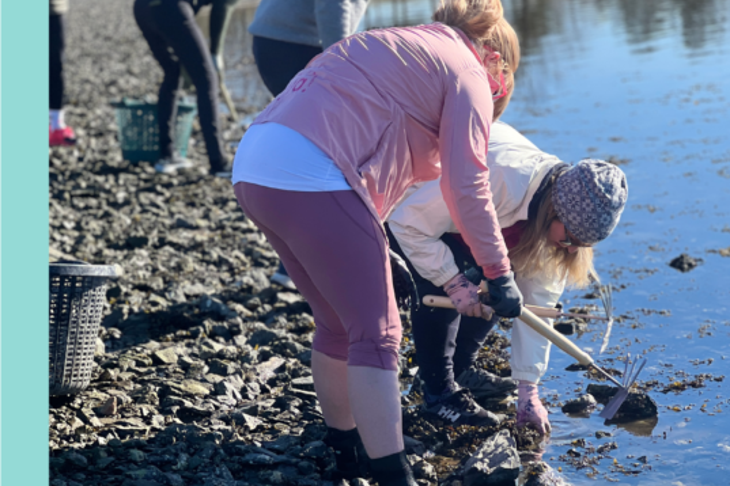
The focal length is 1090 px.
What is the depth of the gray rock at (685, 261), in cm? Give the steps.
Opposite edges: (668, 263), (702, 260)
True span ≈ 17.6 cm
Span in pixels = sqrt((702 - 668)^2 + (263 - 260)^2) = 34 px
Distance from the camera = focal length * true span / span in pixels = 1090 * 17.6 / 34 = 564.2 cm
